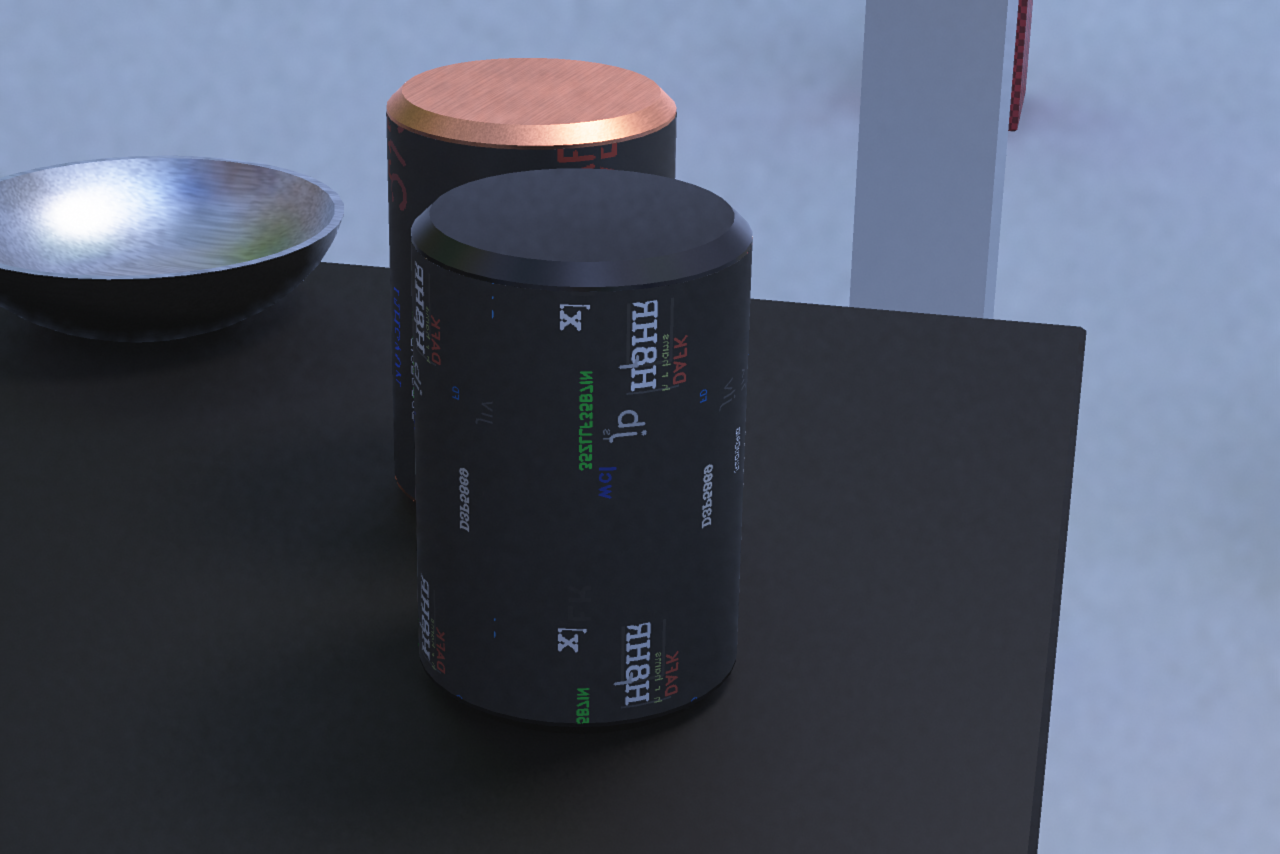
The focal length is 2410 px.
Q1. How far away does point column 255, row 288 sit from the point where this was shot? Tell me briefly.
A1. Around 28.7 inches.

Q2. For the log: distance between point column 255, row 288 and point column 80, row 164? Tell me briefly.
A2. Best guess: 4.7 inches.

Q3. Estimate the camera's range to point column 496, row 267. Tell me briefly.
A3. About 19.4 inches.

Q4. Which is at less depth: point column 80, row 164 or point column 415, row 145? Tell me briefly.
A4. Point column 415, row 145, I think.

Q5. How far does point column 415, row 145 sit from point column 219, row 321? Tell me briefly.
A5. Estimated: 6.5 inches.

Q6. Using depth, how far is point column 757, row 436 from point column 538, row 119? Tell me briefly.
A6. About 5.5 inches apart.

